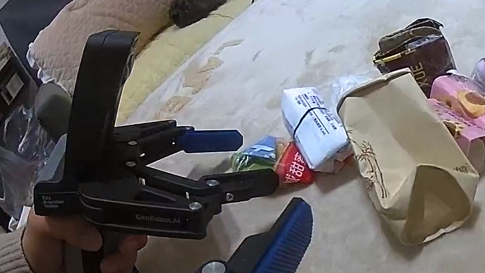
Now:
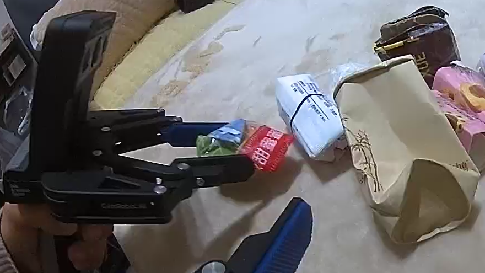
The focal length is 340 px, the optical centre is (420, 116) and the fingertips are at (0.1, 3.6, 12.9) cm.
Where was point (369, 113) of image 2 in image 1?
[372, 125]
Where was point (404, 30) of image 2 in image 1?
[401, 43]
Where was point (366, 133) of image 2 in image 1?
[371, 144]
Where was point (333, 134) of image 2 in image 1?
[334, 146]
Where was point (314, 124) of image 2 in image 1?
[315, 136]
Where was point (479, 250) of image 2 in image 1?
[481, 246]
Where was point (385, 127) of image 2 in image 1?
[388, 137]
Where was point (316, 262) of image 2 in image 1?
[327, 265]
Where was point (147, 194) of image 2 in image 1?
[183, 210]
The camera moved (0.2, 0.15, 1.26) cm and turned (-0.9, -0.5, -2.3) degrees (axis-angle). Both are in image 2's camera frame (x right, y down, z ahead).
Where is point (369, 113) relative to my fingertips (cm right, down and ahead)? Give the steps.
Match in image 1: (372, 125)
Lens distortion: small
Without the rotation = (372, 125) rotated by (0.9, 0.5, 2.3) degrees = (375, 118)
Parallax in x = 375 - 369 = 6 px, too small to triangulate
Depth by eye ≈ 17.8 cm
Right of the camera = (x - centre x) × depth / focal length = (369 - 420) × 17.8 / 340 = -2.7 cm
Down from the camera = (y - centre y) × depth / focal length = (113 - 116) × 17.8 / 340 = -0.2 cm
From the fingertips = (right, down, depth) - fingertips = (-2.7, -0.2, 17.8) - (0.1, 3.6, 12.9) = (-2.8, -3.8, 4.9) cm
Between the fingers? no
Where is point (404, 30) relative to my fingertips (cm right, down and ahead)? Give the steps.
Match in image 1: (401, 43)
Lens distortion: small
Without the rotation = (401, 43) rotated by (0.9, 0.5, 2.3) degrees = (407, 37)
Parallax in y = 37 - 30 = 7 px, too small to triangulate
Depth by eye ≈ 23.7 cm
Right of the camera = (x - centre x) × depth / focal length = (404 - 420) × 23.7 / 340 = -1.1 cm
Down from the camera = (y - centre y) × depth / focal length = (30 - 116) × 23.7 / 340 = -6.0 cm
From the fingertips = (right, down, depth) - fingertips = (-1.1, -6.0, 23.7) - (0.1, 3.6, 12.9) = (-1.2, -9.6, 10.8) cm
Between the fingers? no
